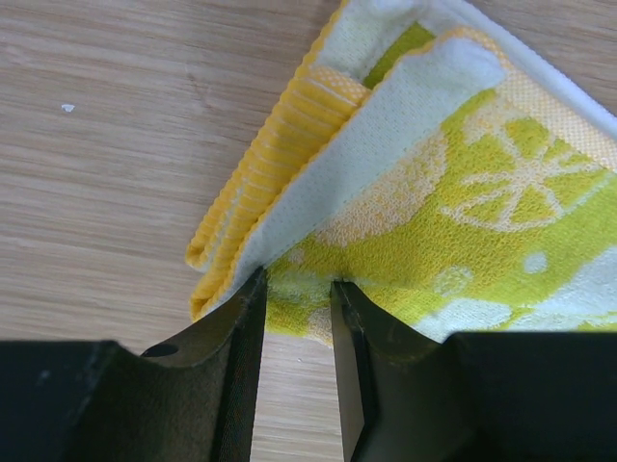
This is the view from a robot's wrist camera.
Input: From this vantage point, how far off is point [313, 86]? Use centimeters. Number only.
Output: 11.1
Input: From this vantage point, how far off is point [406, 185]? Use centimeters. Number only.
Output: 12.7
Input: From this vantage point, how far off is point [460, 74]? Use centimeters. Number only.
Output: 10.5
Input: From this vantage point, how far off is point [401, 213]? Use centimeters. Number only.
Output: 13.3
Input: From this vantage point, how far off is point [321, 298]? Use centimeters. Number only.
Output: 15.2
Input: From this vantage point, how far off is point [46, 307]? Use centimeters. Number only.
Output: 16.8
